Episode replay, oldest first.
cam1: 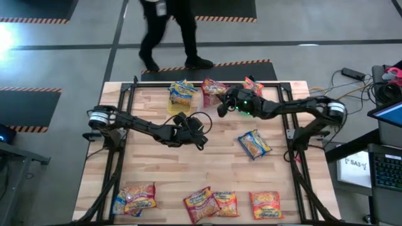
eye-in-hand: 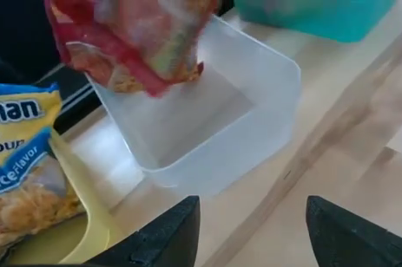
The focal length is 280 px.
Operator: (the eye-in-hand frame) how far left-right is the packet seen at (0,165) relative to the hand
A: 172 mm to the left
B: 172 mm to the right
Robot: A
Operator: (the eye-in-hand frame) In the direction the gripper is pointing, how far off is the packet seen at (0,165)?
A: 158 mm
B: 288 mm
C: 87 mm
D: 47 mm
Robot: C
